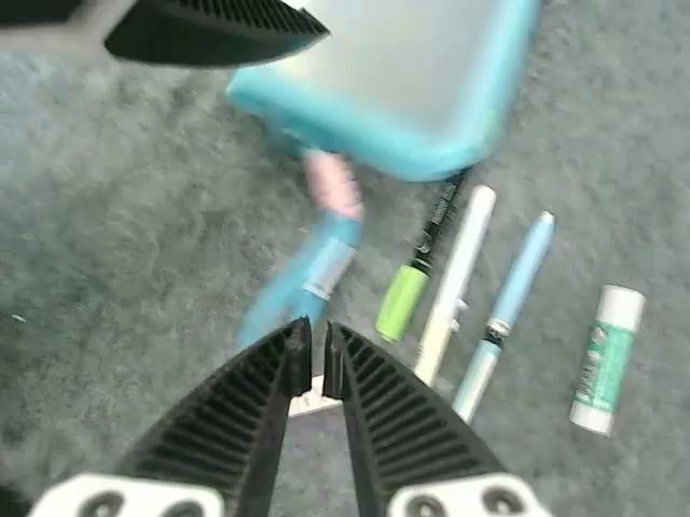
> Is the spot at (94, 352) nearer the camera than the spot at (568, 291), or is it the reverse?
the spot at (94, 352)
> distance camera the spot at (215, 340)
25.2 cm
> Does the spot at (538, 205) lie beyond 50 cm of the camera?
no
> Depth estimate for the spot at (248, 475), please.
8.2 cm
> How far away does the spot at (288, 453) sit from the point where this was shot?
25.6 cm
